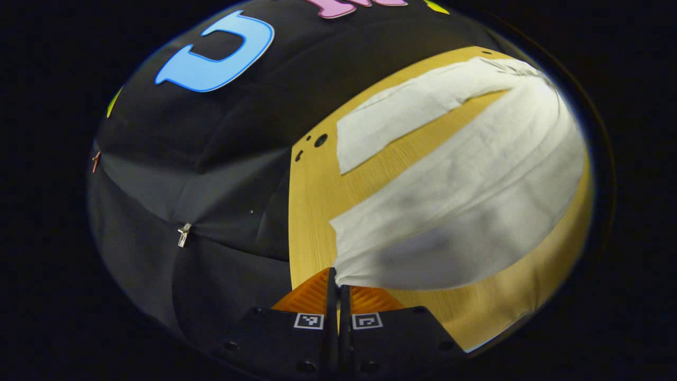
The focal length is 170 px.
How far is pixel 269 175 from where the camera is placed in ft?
2.09

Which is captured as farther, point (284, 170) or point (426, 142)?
point (284, 170)

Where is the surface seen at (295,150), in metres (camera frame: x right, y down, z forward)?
(-0.161, -0.188, 0.604)

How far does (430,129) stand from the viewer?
26.6 centimetres

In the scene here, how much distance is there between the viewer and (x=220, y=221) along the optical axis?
52.7cm

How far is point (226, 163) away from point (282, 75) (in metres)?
0.40

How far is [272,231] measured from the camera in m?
0.66

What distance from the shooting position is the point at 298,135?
1.974 ft

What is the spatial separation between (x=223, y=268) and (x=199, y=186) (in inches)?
14.10

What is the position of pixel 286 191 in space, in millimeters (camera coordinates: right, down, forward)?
(-221, -10, 699)

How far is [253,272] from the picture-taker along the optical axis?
53.9 centimetres

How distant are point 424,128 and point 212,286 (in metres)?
0.82

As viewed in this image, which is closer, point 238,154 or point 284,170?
point 238,154

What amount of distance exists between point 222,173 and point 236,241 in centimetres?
30.0

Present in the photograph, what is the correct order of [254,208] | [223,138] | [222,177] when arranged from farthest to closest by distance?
[254,208] → [222,177] → [223,138]

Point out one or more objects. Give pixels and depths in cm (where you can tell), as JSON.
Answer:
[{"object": "white trousers", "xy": [465, 190]}, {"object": "wooden table", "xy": [312, 211], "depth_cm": 37.7}]

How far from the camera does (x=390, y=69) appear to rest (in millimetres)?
420

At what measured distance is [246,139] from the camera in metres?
0.50
